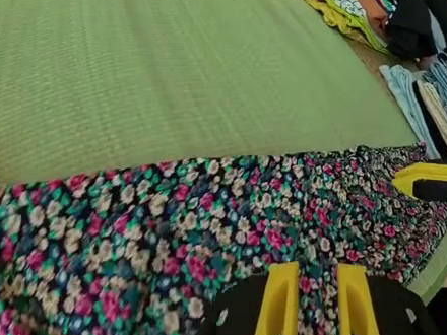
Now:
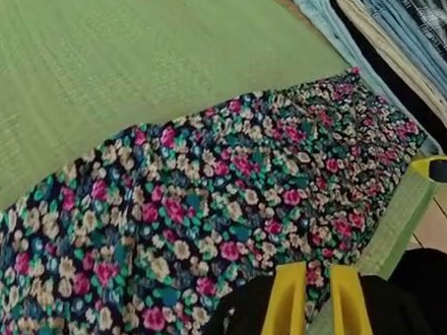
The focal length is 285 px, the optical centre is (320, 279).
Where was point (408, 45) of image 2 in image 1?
out of view
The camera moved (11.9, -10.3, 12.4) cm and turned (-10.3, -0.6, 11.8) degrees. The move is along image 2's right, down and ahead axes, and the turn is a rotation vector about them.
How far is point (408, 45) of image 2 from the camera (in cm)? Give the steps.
In image 1: out of view, so can't triangulate
Depth ≈ 41.1 cm
